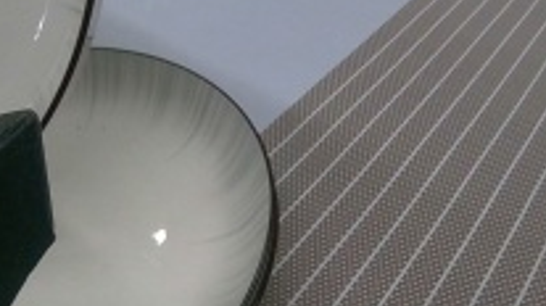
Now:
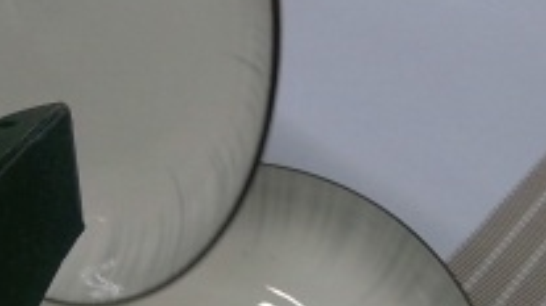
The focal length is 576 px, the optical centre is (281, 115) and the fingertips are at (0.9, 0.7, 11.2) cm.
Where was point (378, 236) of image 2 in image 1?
[190, 97]
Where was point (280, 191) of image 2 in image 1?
[109, 70]
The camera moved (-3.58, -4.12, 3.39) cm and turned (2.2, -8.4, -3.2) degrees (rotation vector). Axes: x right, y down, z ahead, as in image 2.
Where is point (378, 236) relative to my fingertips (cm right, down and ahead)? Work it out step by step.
Match in image 1: (190, 97)
Lens distortion: small
Corrected for the turn = (190, 97) rotated by (-2.2, 8.4, 3.2) degrees = (276, 117)
Shift in y = 117 − 236 = -119 px
Pixels from centre = 117 − 115 = 2 px
Depth = (focal length × move down − pixels from centre × move ahead) / shift = (576 × (-4.12) − 2 × 3.39) / (-119) = (-2373.12 − 6.78) / (-119) = -2379.9 / (-119) = 20.0 cm
Right of the camera = (x − centre x) × depth / focal length = (378 − 281) × 20.0 / 576 = 3.4 cm
Down from the camera = (y − centre y) × depth / focal length = (236 − 115) × 20.0 / 576 = 4.2 cm
From the fingertips = (right, down, depth) − fingertips = (3.4, 4.2, 20.0) − (0.9, 0.7, 11.2) = (2.5, 3.5, 8.8) cm
Is that point where the fingertips would close? no
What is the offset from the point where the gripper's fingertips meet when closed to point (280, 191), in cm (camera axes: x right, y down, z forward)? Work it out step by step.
Match in image 1: (109, 70)
Lens distortion: small
Corrected for the turn = (109, 70) rotated by (-2.2, 8.4, 3.2) degrees = (200, 86)
Shift in y = 86 − 191 = -105 px
Pixels from centre = 86 − 115 = -29 px
Depth = (focal length × move down − pixels from centre × move ahead) / shift = (576 × (-4.12) − (-29) × 3.39) / (-105) = (-2373.12 − (-98.31)) / (-105) = -2274.81 / (-105) = 21.7 cm
Right of the camera = (x − centre x) × depth / focal length = (280 − 281) × 21.7 / 576 = 0.0 cm
Down from the camera = (y − centre y) × depth / focal length = (191 − 115) × 21.7 / 576 = 2.9 cm
From the fingertips = (right, down, depth) − fingertips = (0.0, 2.9, 21.7) − (0.9, 0.7, 11.2) = (-0.9, 2.2, 10.5) cm
Is that point where the fingertips would close? no
